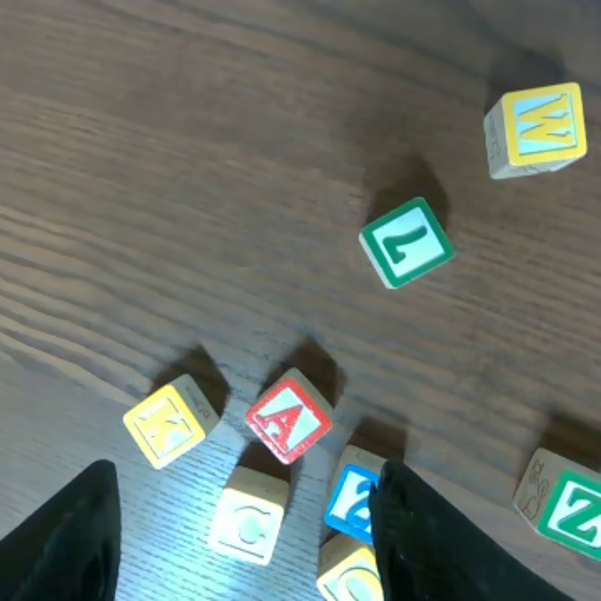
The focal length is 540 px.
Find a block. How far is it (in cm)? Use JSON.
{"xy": [573, 503], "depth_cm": 22.1}
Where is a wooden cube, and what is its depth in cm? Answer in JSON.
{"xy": [172, 419], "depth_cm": 24.9}
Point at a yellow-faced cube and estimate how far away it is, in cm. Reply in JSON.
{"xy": [249, 511], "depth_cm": 24.4}
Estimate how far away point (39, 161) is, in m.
0.290
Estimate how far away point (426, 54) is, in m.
0.255
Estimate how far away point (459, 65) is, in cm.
25.2
